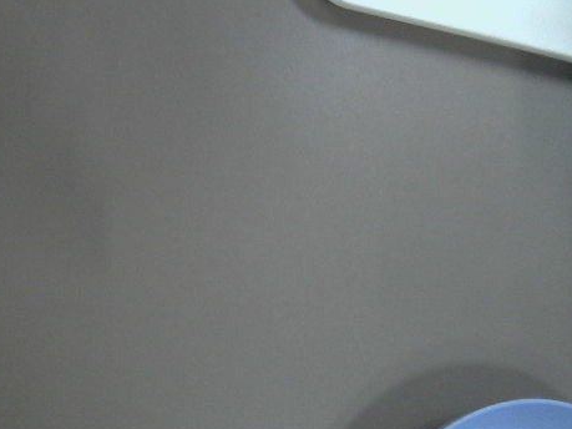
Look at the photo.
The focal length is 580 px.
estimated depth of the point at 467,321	347 mm
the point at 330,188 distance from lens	326 mm
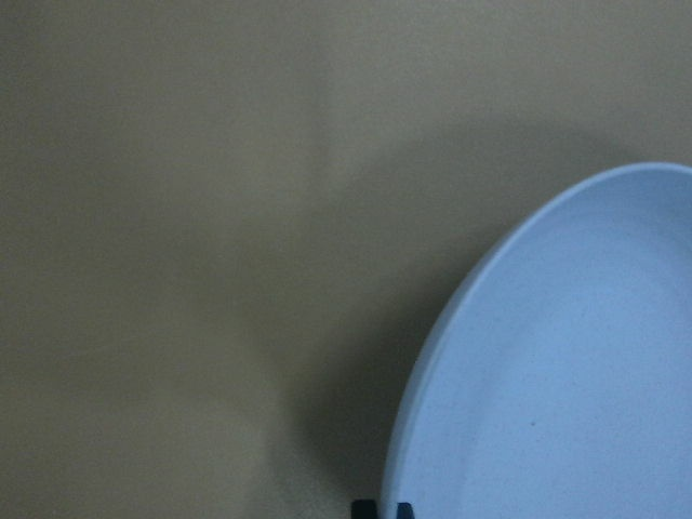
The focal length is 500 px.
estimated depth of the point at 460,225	200 mm
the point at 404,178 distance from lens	194 mm
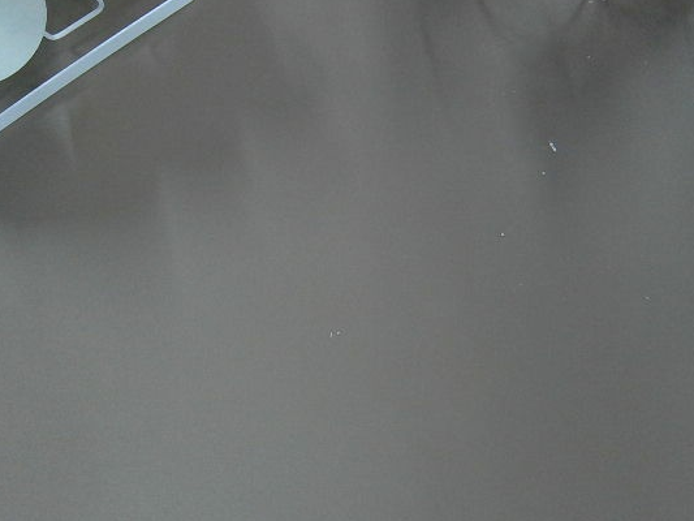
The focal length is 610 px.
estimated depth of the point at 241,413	402 mm
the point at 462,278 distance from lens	411 mm
